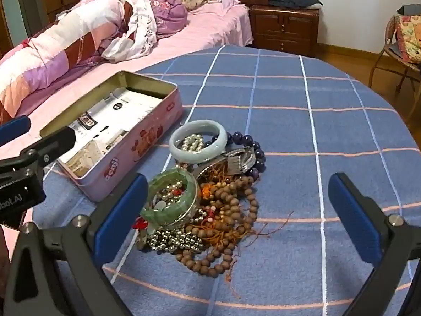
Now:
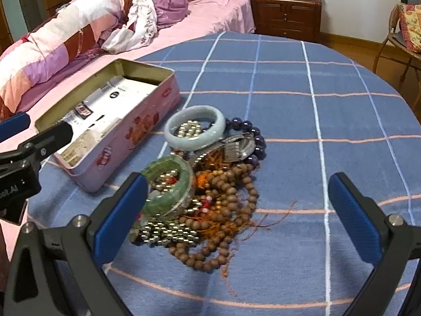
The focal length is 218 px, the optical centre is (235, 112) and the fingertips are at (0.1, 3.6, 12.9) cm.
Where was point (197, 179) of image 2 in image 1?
[201, 191]
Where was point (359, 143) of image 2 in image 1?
[353, 157]
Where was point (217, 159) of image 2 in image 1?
[220, 172]
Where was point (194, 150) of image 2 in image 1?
[198, 163]
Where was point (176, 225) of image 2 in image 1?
[183, 233]
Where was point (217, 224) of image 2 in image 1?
[221, 232]
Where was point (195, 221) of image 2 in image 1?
[201, 229]
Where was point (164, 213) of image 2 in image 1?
[171, 222]
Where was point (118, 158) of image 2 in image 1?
[123, 169]
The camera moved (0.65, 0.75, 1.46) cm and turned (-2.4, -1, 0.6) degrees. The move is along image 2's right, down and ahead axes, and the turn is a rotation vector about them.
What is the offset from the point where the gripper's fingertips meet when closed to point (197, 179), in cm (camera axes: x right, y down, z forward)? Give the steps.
Same point in image 1: (201, 191)
Lens distortion: small
Corrected for the turn = (201, 191) rotated by (2.4, 1, -0.6) degrees = (206, 181)
Parallax in x = 206 - 197 = 9 px, too small to triangulate
Depth by eye ≈ 19.9 cm
Right of the camera ≈ -3.6 cm
Down from the camera ≈ 6.4 cm
From the fingertips = (right, down, depth) - fingertips = (-3.6, 6.4, 19.9) - (0.1, 3.6, 12.9) = (-3.7, 2.8, 7.0) cm
Between the fingers? no
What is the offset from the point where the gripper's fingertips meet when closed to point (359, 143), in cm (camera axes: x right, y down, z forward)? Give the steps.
Same point in image 1: (353, 157)
Lens distortion: too large to triangulate
Depth by eye ≈ 22.8 cm
Right of the camera ≈ 14.8 cm
Down from the camera ≈ 3.8 cm
From the fingertips = (right, down, depth) - fingertips = (14.8, 3.8, 22.8) - (0.1, 3.6, 12.9) = (14.7, 0.2, 9.9) cm
Between the fingers? no
